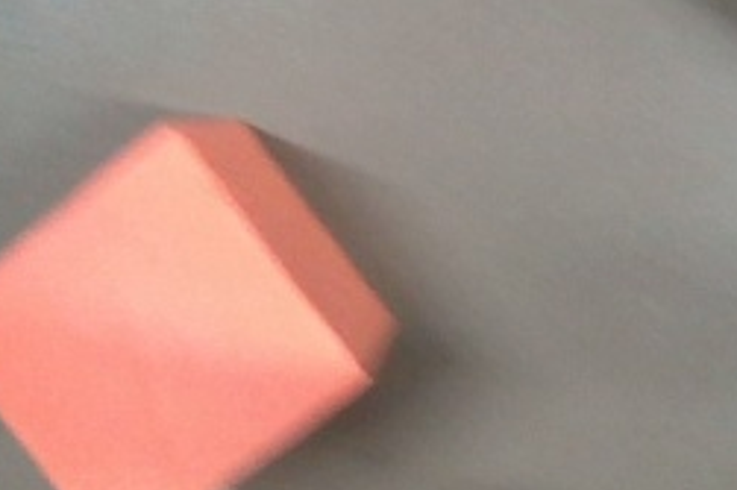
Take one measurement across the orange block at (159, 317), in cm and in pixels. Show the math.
Real span ≈ 6.0 cm
Edge pixels: (68, 200), (269, 458)
Span in pixels = √((269 − 68)² + (458 − 200)²) = 327 px
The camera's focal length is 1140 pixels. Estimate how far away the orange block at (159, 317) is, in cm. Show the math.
Depth = focal length × real span / span in pixels = 1140 × 6.0 / 327 = 20.9 cm
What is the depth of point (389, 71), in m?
0.265
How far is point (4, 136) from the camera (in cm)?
27.1
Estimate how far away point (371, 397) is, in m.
0.271
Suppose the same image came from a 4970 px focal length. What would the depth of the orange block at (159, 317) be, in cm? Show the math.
Depth = focal length × real span / span in pixels = 4970 × 6.0 / 327 = 91.2 cm
